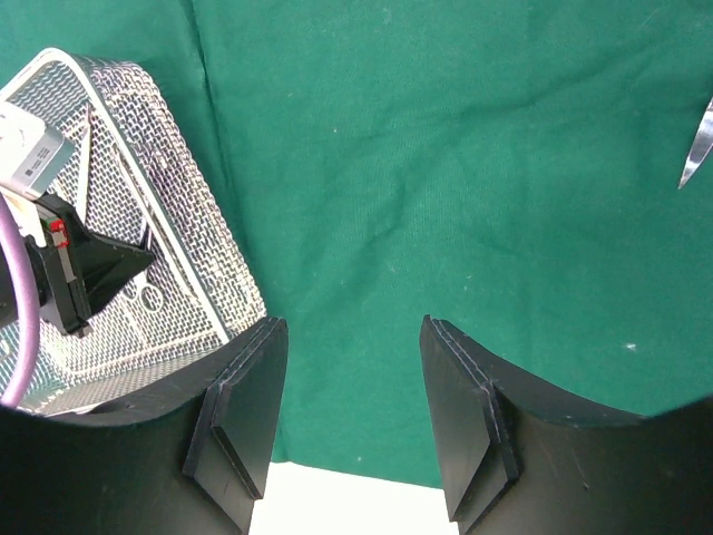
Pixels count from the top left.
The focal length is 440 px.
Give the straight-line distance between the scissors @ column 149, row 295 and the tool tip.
about 33.4 centimetres

